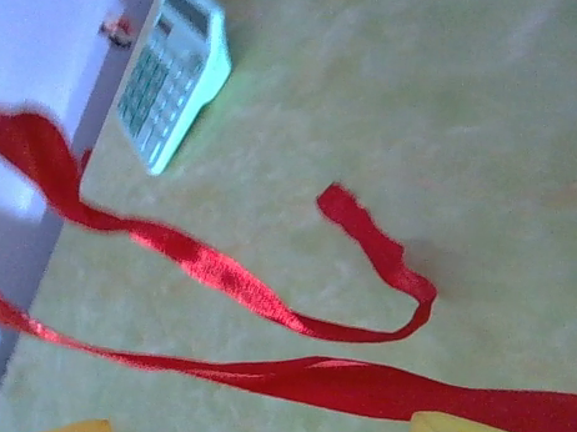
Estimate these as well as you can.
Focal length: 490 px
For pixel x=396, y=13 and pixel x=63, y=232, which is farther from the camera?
pixel x=63, y=232
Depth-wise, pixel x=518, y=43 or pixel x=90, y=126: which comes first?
pixel x=518, y=43
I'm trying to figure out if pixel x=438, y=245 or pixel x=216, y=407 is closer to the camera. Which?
pixel x=438, y=245
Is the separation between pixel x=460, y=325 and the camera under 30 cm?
yes
